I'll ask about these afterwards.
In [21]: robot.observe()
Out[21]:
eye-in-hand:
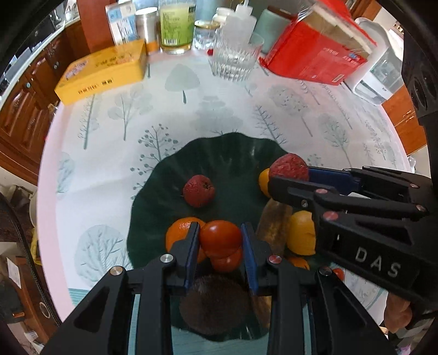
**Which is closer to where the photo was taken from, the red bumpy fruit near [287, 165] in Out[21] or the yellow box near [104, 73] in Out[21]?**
red bumpy fruit

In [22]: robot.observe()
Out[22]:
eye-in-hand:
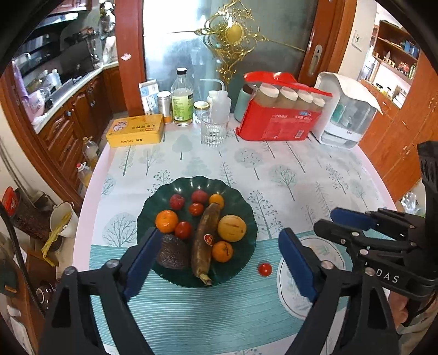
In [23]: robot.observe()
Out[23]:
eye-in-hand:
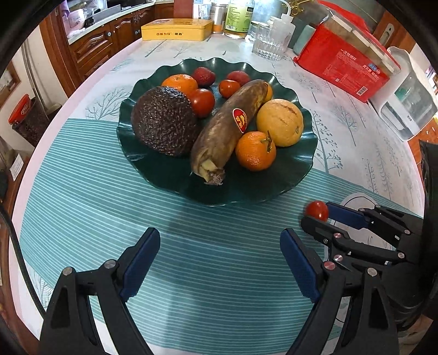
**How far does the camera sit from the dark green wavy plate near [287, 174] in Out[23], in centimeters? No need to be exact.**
16

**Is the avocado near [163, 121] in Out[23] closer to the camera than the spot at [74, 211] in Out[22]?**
yes

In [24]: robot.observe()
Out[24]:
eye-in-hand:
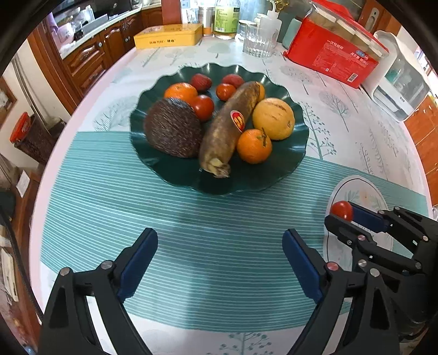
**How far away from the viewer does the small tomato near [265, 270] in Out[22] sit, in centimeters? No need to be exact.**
28

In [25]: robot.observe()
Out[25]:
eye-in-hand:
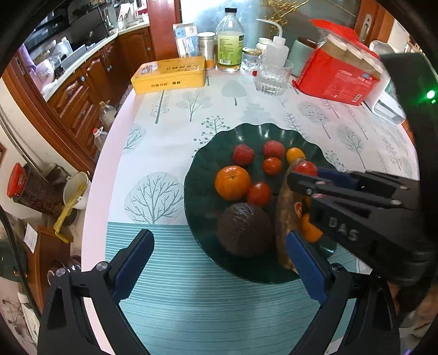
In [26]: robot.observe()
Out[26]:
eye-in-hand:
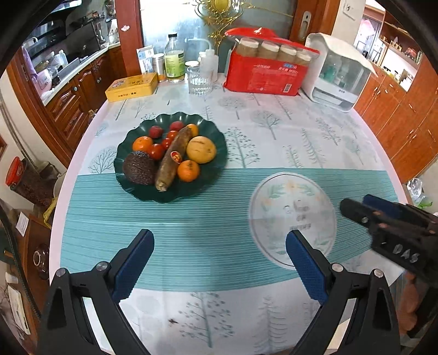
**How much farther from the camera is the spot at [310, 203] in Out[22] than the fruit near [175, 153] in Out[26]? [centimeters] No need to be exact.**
10

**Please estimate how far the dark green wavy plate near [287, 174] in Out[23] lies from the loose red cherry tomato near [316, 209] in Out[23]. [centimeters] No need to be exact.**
5

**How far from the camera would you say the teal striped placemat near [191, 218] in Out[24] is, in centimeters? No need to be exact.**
17

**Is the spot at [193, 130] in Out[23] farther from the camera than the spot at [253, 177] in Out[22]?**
no

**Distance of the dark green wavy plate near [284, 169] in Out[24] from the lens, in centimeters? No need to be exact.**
18

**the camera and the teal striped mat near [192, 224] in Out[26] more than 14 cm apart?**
yes

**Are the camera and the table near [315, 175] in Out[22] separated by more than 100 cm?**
no

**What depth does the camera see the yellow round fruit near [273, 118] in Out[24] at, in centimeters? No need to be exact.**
17

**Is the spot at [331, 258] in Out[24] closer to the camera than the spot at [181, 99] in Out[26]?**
yes

